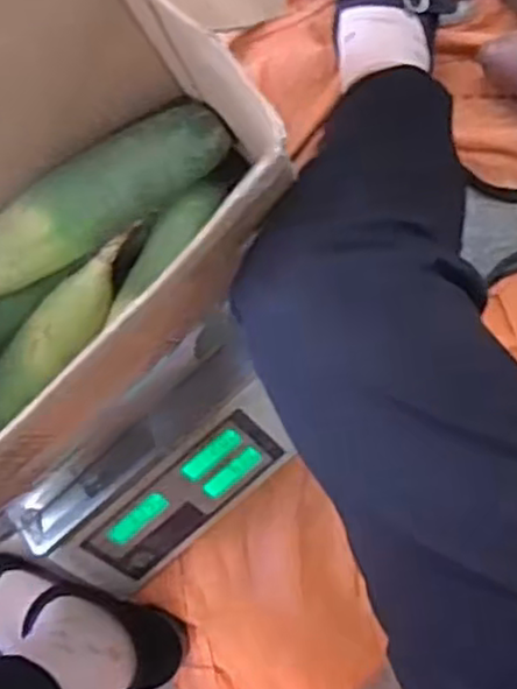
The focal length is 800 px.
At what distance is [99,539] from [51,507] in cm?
5.5

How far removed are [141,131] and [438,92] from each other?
20.9cm

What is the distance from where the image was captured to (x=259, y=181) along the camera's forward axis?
1.252 ft

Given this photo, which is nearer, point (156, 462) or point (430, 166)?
point (430, 166)

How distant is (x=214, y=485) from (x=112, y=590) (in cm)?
13.0

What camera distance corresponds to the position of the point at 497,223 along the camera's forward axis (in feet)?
2.368

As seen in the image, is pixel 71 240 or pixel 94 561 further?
pixel 94 561

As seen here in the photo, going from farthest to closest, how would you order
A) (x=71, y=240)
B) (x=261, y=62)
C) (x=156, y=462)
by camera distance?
(x=261, y=62), (x=156, y=462), (x=71, y=240)

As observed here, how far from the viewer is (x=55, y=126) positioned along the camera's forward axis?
52.1cm

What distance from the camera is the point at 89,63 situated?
0.485 m

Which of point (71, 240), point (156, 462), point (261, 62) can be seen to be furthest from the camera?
point (261, 62)

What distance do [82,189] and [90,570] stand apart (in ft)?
1.145

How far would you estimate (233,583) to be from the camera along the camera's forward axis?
2.417 ft

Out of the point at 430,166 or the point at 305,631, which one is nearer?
the point at 430,166

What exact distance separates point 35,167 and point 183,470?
0.286m

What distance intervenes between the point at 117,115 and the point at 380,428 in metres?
0.312

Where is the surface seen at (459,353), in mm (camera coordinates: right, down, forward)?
(91, 4, 359)

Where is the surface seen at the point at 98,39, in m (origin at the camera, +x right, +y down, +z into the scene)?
(-0.092, -0.176, 0.462)

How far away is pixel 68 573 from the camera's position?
69.3 cm

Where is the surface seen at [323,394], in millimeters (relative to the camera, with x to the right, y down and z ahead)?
(29, 22, 360)

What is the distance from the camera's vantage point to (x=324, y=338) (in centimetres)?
35.2

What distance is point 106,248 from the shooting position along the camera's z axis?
55.0 centimetres

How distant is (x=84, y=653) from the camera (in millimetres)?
626
